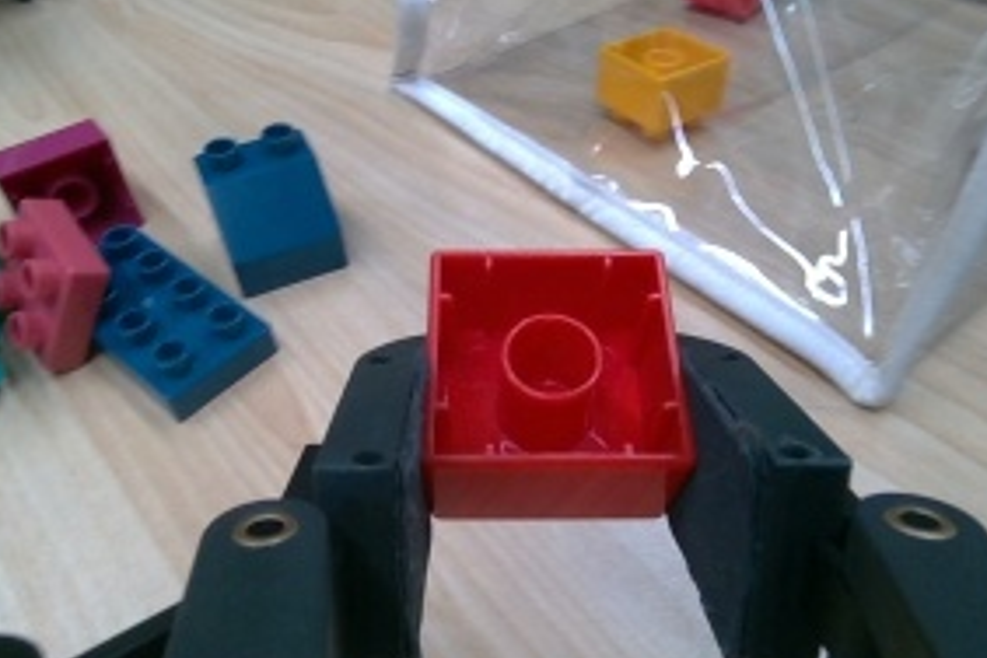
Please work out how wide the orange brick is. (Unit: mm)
45 mm
